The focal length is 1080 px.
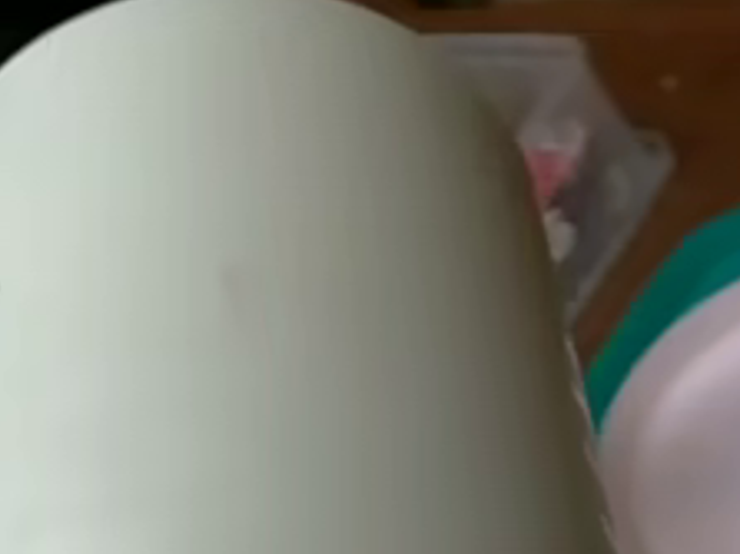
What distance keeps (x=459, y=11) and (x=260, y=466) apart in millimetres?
953

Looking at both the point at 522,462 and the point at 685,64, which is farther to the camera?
the point at 685,64

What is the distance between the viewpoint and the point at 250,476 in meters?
0.075

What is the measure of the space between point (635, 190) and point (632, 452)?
0.604ft

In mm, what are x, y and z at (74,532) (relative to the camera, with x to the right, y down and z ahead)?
(-21, 18, 73)

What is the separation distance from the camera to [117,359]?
0.260 feet

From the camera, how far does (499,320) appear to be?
9.2cm

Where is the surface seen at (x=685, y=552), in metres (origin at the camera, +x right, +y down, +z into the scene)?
(0.134, 0.119, 0.479)

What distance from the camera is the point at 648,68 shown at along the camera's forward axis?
73.7 cm

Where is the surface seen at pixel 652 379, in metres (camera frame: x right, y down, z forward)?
(0.134, 0.050, 0.536)

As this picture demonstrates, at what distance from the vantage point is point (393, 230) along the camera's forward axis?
0.089 m

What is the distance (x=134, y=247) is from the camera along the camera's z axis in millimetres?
84

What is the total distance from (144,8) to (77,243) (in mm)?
26

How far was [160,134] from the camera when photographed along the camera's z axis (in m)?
0.090

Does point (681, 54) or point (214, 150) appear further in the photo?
point (681, 54)

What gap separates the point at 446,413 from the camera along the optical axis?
0.271 feet

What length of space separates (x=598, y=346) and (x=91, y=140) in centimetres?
53.5

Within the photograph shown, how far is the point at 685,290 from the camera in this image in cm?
57.7

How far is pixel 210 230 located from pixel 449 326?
0.020 m

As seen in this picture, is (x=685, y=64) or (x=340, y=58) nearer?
(x=340, y=58)

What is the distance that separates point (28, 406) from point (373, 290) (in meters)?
0.028
